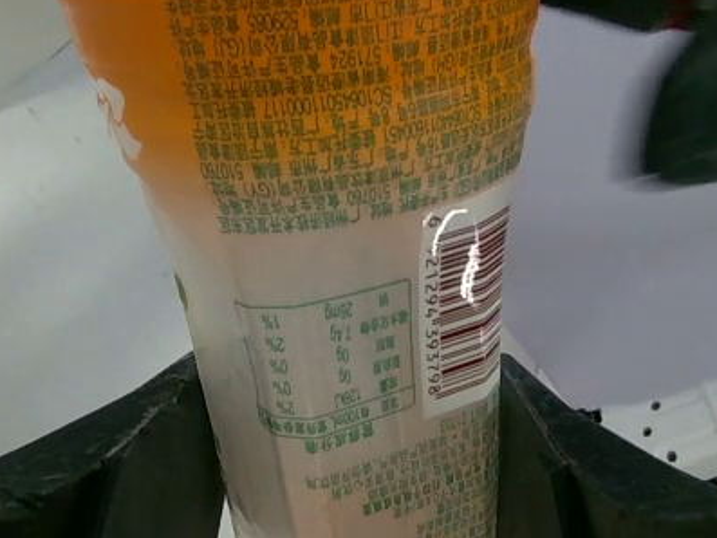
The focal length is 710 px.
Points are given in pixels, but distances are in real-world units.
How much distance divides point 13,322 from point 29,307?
1.3 cm

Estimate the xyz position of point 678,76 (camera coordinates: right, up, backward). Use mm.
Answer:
(36, 22, -78)

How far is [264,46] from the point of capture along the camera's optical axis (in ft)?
0.237

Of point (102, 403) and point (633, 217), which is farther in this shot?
point (633, 217)

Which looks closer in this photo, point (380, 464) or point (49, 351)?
point (380, 464)

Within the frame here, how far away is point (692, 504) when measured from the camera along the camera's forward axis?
6.6 cm

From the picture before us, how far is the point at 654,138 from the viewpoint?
8.1cm

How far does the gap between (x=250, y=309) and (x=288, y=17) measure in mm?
35

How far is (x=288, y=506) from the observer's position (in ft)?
0.333

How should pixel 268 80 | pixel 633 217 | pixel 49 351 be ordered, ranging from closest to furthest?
pixel 268 80
pixel 49 351
pixel 633 217

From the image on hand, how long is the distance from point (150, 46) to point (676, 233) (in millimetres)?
716

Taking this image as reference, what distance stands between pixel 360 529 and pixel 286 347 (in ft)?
0.105

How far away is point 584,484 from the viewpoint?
0.075 m

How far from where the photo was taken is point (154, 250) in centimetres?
45.7

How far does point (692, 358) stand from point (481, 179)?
2.562ft

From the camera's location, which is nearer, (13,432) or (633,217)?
(13,432)

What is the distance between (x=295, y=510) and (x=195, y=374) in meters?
0.033

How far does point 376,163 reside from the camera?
79mm

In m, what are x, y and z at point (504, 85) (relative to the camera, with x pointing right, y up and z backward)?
(0.017, 0.022, -0.084)

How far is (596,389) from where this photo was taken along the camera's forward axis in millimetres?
824

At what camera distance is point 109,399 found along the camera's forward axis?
38.0 centimetres

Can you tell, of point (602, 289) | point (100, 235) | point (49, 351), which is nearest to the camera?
point (49, 351)

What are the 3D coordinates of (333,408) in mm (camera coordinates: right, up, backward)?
(-3, -18, -93)
